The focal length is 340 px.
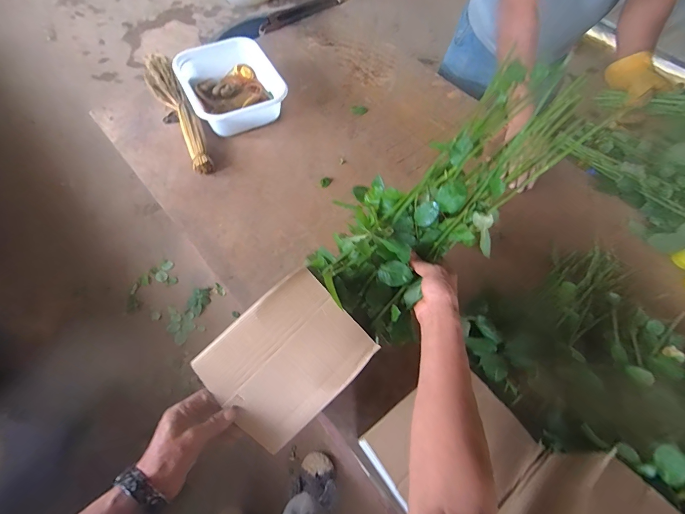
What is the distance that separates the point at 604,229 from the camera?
2.653ft

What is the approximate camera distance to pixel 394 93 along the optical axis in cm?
101.5

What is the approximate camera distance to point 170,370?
1.34 meters

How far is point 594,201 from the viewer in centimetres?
85.2

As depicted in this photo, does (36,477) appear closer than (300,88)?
No

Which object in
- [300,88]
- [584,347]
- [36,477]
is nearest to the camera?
[584,347]

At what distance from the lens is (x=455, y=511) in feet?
1.02

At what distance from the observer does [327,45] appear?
1105 millimetres

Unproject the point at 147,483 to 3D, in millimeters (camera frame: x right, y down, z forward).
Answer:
(-214, 248, 374)

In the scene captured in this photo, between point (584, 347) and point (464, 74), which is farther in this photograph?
point (464, 74)

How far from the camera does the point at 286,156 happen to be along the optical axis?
0.89 m

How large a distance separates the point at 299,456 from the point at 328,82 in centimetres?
125.9

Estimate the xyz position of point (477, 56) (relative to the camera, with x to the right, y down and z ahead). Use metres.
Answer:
(0.434, -0.643, 1.097)

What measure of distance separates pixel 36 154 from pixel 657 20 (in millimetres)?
2611

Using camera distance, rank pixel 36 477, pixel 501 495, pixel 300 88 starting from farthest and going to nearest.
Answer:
pixel 36 477, pixel 300 88, pixel 501 495

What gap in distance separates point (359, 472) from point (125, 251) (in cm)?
133.0

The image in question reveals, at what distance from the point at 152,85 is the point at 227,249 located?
562mm

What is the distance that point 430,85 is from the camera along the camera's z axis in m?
1.03

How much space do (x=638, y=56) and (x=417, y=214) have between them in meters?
0.68

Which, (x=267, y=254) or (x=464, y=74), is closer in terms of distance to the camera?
(x=267, y=254)

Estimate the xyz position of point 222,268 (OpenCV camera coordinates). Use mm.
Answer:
(-265, 25, 754)

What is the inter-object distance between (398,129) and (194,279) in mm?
1051

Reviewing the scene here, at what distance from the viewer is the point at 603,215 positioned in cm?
83.1
